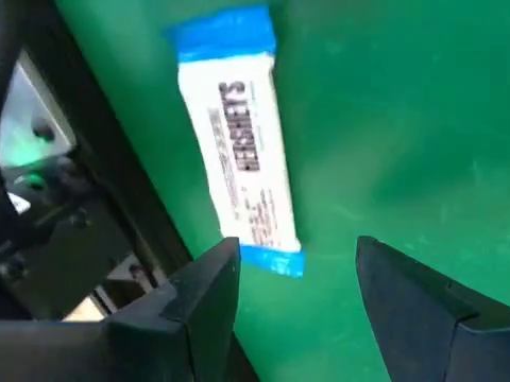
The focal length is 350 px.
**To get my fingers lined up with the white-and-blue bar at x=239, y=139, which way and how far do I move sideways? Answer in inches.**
Left: 0.8 in.

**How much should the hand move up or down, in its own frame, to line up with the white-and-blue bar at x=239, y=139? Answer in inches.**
Up: 1.3 in.

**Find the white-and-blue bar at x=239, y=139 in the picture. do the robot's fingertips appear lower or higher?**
Lower.

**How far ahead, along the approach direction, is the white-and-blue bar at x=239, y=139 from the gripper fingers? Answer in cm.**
1.9 cm.

